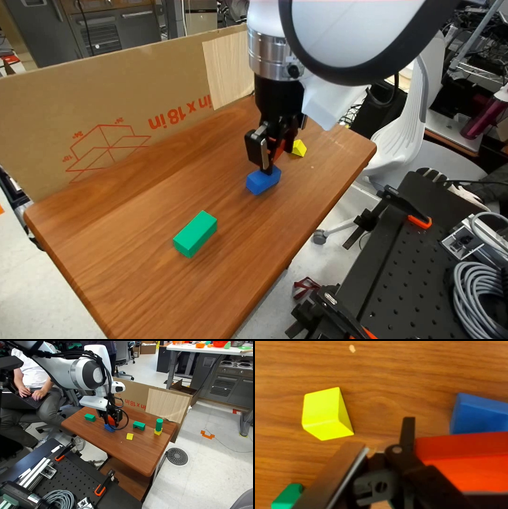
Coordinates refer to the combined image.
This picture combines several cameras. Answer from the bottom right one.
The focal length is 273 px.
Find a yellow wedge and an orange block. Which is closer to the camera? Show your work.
Yellow wedge: at (324, 413), depth ≈ 20.3 cm
Orange block: at (482, 471), depth ≈ 14.7 cm
Comparison: 14.7 < 20.3
Answer: orange block
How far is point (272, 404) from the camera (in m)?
0.224
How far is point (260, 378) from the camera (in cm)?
22.1
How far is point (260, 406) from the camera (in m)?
0.226
